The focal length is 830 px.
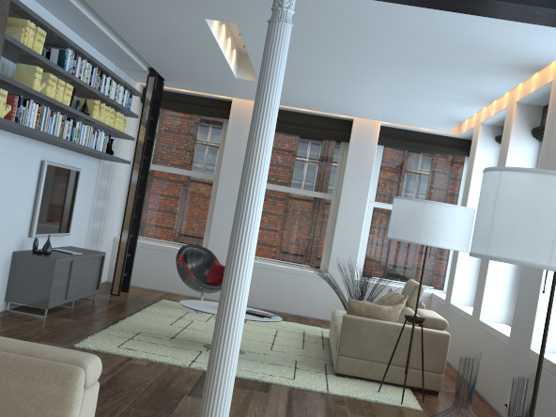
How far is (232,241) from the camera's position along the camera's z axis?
526 cm

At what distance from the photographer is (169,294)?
12.2 m

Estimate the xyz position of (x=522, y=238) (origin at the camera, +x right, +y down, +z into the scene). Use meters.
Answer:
(0.92, 0.11, 3.17)

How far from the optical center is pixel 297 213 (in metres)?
12.6

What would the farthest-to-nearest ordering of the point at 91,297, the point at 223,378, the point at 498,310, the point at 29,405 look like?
1. the point at 91,297
2. the point at 498,310
3. the point at 223,378
4. the point at 29,405

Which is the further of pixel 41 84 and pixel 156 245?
pixel 156 245

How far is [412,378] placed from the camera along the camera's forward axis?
7.72m

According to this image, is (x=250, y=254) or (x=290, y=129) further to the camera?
(x=290, y=129)

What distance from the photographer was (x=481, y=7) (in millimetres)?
5274

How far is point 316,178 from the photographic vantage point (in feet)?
41.6

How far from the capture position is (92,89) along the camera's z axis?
8.63 meters

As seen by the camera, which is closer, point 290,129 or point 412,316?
point 412,316

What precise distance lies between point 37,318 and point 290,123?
564cm

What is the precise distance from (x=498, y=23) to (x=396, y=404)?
3152 millimetres

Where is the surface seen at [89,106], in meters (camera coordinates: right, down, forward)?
(-2.07, -1.12, 9.11)

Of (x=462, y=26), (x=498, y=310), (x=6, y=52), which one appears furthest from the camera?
(x=498, y=310)

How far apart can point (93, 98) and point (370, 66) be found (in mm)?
3191

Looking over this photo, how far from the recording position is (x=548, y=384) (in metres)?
6.14

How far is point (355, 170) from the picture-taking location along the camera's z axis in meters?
12.3

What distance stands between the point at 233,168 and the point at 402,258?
2873mm

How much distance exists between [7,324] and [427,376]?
389cm

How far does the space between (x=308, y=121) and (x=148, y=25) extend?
192 inches

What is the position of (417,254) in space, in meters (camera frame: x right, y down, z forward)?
(2.09, 0.70, 12.55)
